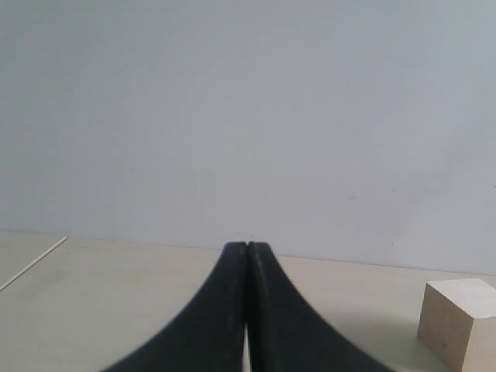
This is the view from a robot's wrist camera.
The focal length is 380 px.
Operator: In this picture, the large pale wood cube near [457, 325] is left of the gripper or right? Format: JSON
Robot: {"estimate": "right"}
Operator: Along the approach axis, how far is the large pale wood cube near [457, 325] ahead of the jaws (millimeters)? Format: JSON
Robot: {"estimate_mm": 247}
